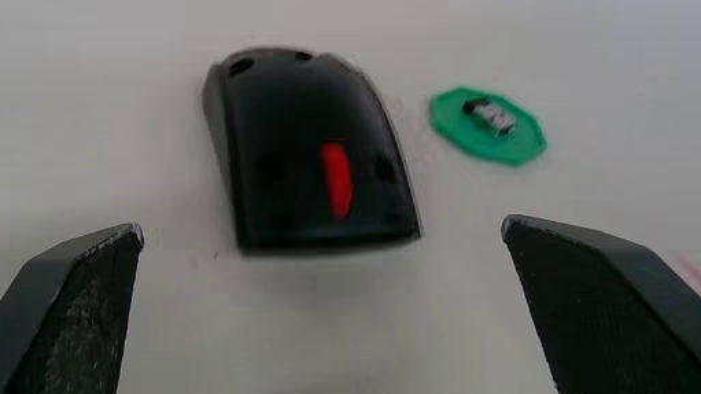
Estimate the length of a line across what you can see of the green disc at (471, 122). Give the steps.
True size ≈ 5.0 cm
Endpoints: (430, 113), (544, 138)
Apparent size = √((544 − 430)² + (138 − 113)²) = 117 px
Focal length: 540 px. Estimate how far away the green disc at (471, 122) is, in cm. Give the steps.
Depth = focal length × true size / apparent size = 540 × 5.0 / 117 = 23.1 cm
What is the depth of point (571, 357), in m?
0.082
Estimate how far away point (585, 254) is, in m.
0.078
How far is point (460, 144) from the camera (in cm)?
22.0
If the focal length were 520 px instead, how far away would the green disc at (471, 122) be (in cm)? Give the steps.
Depth = focal length × true size / apparent size = 520 × 5.0 / 117 = 22.2 cm
